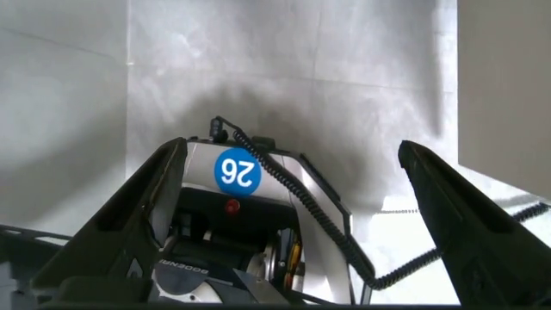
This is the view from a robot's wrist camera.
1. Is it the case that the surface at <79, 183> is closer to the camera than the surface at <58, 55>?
no
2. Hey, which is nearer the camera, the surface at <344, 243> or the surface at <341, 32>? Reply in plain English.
Of the surface at <344, 243> and the surface at <341, 32>, the lower depth value goes to the surface at <344, 243>.
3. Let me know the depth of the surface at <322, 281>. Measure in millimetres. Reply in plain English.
The surface at <322, 281> appears at a camera distance of 526 mm.
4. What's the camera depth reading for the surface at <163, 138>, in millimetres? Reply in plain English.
The camera sees the surface at <163, 138> at a depth of 850 mm.
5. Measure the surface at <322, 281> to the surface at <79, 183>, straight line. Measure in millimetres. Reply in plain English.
From the surface at <322, 281> to the surface at <79, 183> it is 663 mm.
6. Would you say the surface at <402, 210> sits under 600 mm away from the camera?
no
